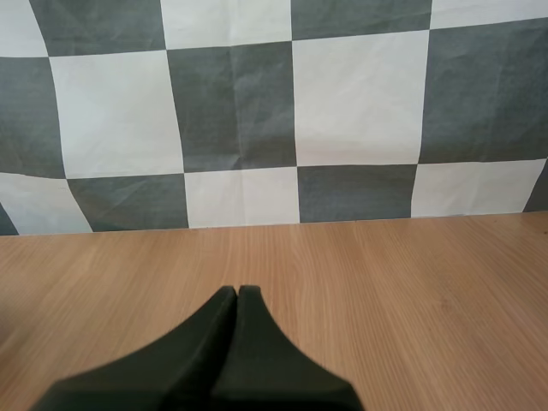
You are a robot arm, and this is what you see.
the point at (51,215) depth from viewpoint: 49.5 centimetres.
the point at (455,149) range from camera: 42.3 centimetres.
distance from the point at (360,241) to the point at (194,183): 23.6 centimetres.
estimated depth of the point at (194,183): 46.2 centimetres.
